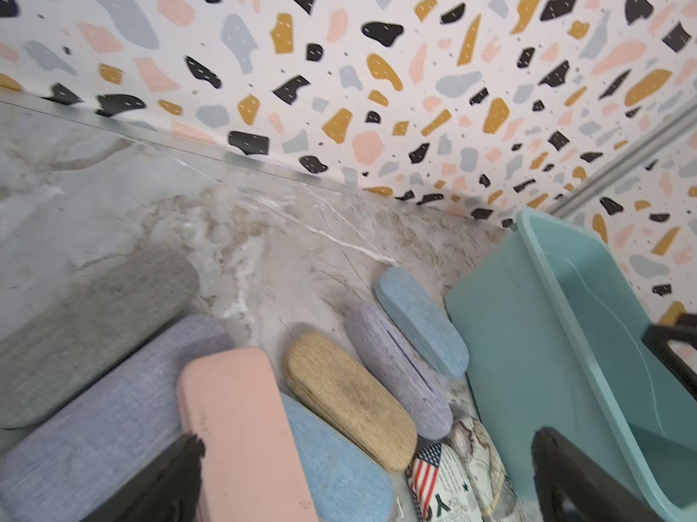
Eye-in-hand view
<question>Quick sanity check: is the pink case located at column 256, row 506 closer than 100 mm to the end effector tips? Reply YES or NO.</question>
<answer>NO</answer>
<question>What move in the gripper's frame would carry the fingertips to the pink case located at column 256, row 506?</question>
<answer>left: 72 mm, down: 150 mm, forward: 67 mm</answer>
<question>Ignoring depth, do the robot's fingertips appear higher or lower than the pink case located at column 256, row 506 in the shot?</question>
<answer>higher</answer>
